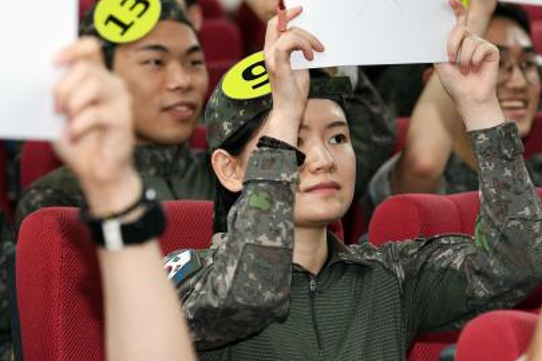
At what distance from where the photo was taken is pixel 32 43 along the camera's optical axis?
2.80 m

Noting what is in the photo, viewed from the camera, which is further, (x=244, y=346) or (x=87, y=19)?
(x=87, y=19)

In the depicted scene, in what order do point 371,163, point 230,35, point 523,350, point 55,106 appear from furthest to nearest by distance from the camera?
point 230,35, point 371,163, point 523,350, point 55,106

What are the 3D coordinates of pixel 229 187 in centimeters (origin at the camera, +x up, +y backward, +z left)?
(-1, -482, 7)

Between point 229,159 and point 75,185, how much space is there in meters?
1.32

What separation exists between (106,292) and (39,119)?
209 millimetres

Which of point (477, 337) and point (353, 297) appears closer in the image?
point (477, 337)

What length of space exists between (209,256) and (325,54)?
1.26 ft

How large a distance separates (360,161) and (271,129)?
2.34m

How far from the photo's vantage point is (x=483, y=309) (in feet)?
14.8

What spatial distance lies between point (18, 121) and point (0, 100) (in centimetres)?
3

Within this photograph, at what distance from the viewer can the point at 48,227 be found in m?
4.79

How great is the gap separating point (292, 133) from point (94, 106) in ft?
5.39

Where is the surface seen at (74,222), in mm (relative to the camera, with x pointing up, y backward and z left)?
(-72, -4822, 338)

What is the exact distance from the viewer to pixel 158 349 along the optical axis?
9.23 ft

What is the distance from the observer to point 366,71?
8756 mm

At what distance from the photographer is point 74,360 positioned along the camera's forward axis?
4.82m

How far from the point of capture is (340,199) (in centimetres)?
458

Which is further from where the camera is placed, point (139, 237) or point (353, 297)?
point (353, 297)

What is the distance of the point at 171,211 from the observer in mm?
5260

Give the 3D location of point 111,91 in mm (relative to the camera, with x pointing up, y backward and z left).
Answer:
(88, -2785, 158)

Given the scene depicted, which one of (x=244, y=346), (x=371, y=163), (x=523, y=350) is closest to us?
(x=523, y=350)

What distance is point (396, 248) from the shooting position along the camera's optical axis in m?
4.77
